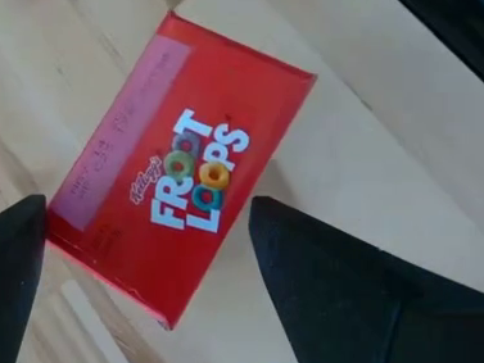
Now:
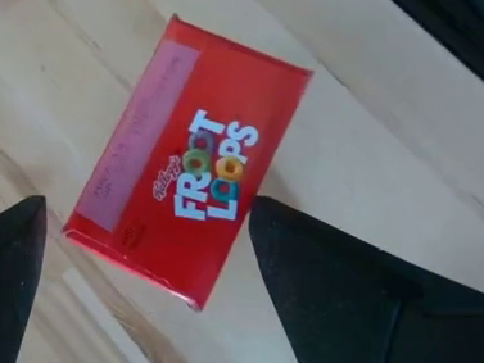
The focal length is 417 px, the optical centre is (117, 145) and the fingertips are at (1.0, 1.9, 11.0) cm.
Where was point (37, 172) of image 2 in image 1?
[43, 174]
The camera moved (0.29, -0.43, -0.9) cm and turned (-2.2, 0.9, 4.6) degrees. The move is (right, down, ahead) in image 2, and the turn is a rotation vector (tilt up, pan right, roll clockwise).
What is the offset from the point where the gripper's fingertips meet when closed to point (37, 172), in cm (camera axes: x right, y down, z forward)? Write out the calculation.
In image 1: (43, 174)
Lens distortion: small
With the camera's turn undone = (43, 174) rotated by (2.2, -0.9, -4.6) degrees = (38, 164)
Parallax in y = 164 - 172 = -8 px, too small to triangulate
Depth by eye: about 24.3 cm
Right of the camera = (x - centre x) * depth / focal length = (37 - 117) * 24.3 / 417 = -4.7 cm
Down from the camera = (y - centre y) * depth / focal length = (172 - 145) * 24.3 / 417 = 1.6 cm
From the fingertips = (right, down, depth) - fingertips = (-4.7, 1.6, 24.3) - (1.0, 1.9, 11.0) = (-5.7, -0.3, 13.3) cm
Between the fingers? no
